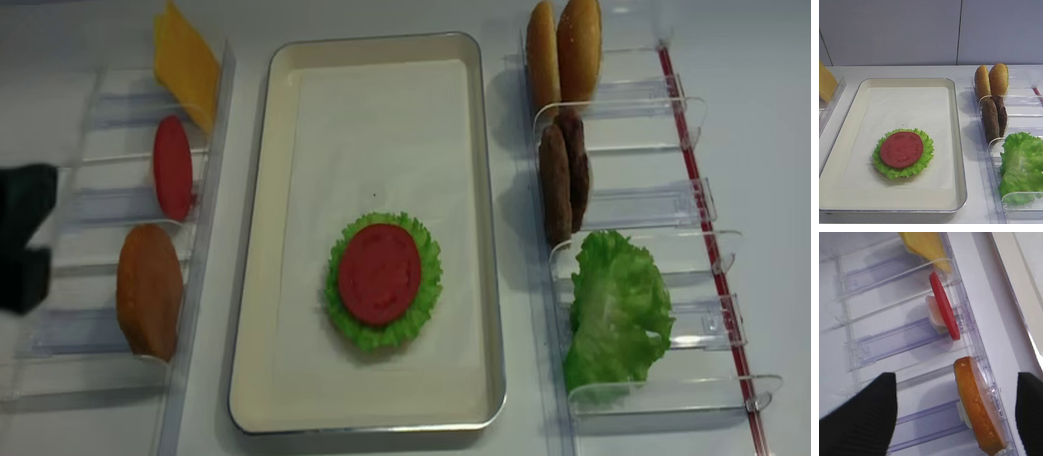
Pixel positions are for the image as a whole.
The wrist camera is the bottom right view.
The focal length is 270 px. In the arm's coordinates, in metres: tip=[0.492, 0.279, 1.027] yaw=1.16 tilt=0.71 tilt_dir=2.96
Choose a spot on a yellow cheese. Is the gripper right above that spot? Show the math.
Yellow cheese: pixel (919, 233)
Where the gripper would land: (982, 403)
Offset right in the image ≈ -0.073 m
Offset up in the image ≈ 0.205 m
Image right, in the arm's axes = (cos(yaw), sin(yaw)) = (cos(1.16), sin(1.16)) = (0.399, 0.917)
Image up, in the arm's axes = (-sin(yaw), cos(yaw)) = (-0.917, 0.399)
Move = offset right * image right + offset up * image up = -0.073 * (0.399, 0.917) + 0.205 * (-0.917, 0.399) = (-0.217, 0.015) m
Target = tip + move = (0.492, 0.279) + (-0.217, 0.015) = (0.275, 0.294) m
Length of the move = sqrt((-0.217)^2 + 0.015^2) = 0.218 m
Lined up (within 0.02 m)? 0.218 >= 0.02, so no
